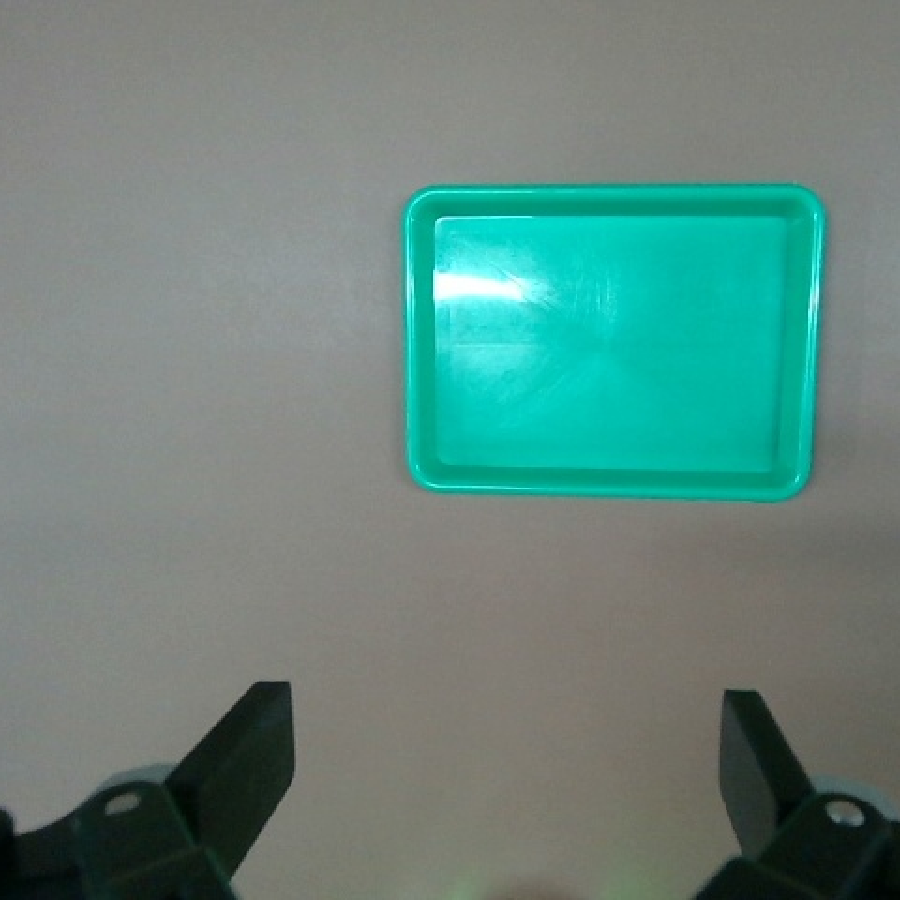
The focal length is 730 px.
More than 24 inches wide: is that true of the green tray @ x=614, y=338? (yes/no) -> no
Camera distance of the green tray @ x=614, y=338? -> 24.2 inches
